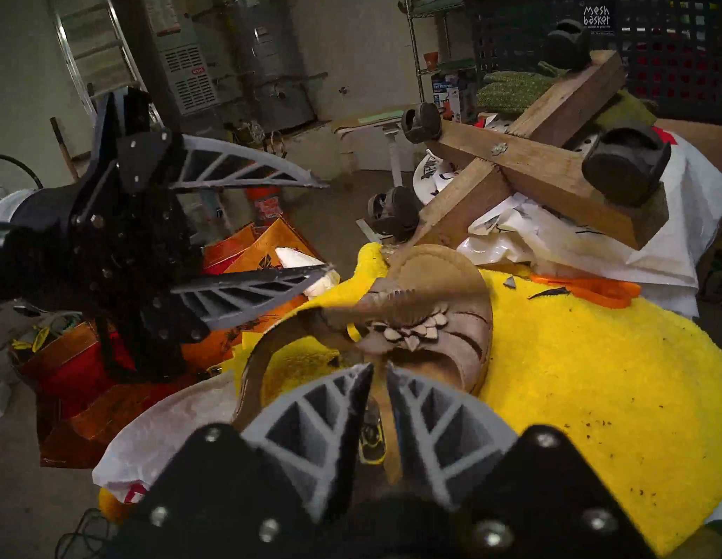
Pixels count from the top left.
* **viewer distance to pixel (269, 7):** 2.987 meters.
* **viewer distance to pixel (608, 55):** 0.293 meters.
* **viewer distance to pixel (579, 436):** 0.170 meters.
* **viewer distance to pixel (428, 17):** 2.225 meters.
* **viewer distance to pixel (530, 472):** 0.060 meters.
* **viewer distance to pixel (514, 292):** 0.286 meters.
